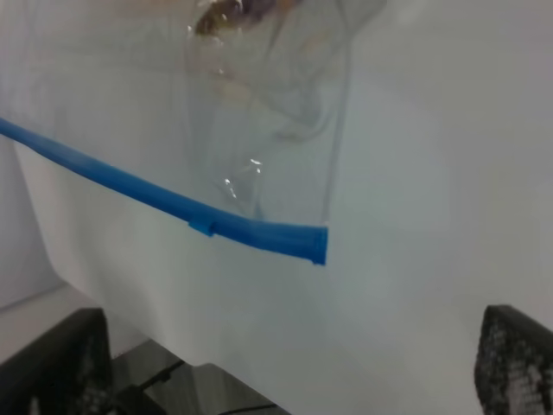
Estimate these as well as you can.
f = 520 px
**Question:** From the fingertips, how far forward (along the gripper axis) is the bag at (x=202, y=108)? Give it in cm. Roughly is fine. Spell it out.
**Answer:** twenty-six centimetres

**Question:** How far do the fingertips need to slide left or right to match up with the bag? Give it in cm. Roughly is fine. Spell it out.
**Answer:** left by five centimetres

